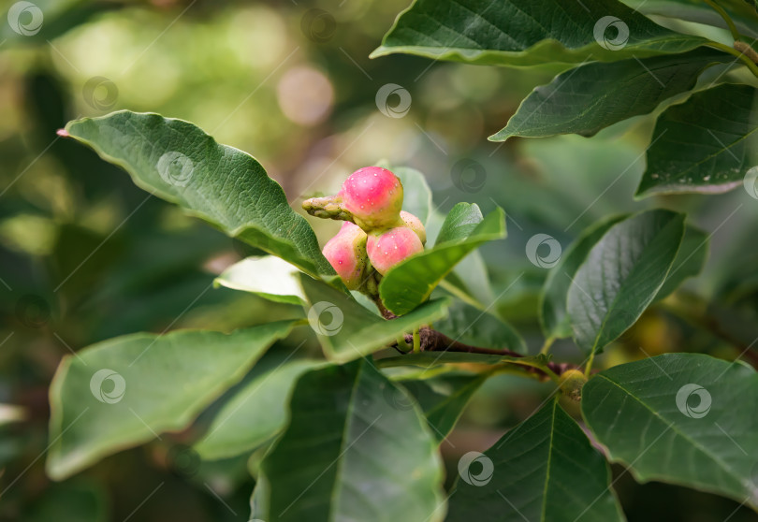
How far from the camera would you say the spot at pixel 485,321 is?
The depth is 27.5 cm.
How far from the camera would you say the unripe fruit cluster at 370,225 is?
The depth is 22.5 cm.
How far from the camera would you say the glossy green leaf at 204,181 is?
The depth is 21.6 cm.
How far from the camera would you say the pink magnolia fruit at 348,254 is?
The depth is 22.7 cm.
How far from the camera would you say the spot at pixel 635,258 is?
The depth is 26.3 cm.
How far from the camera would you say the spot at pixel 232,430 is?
The depth is 24.0 cm.
